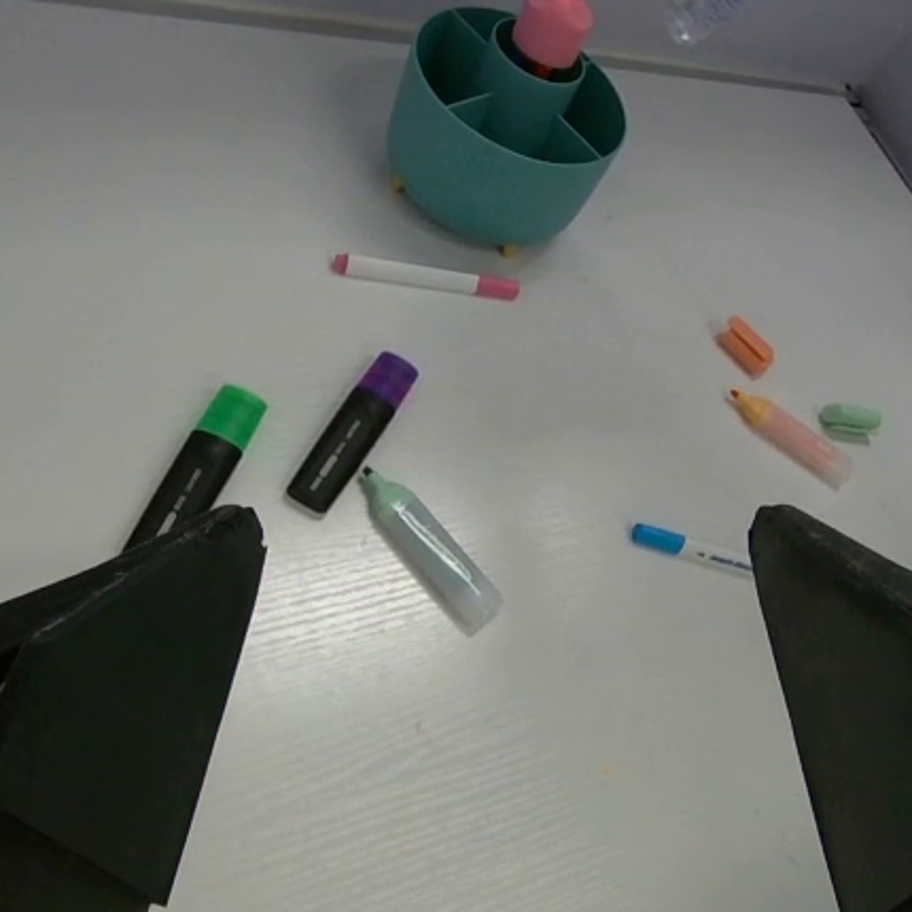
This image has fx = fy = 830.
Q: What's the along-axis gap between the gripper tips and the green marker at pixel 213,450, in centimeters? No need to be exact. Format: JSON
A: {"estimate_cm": 16}
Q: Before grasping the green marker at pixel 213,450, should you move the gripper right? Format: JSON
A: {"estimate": false}
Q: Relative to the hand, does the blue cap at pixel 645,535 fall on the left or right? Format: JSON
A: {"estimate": "right"}
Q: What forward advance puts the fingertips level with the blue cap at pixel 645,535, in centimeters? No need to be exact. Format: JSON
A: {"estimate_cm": 18}
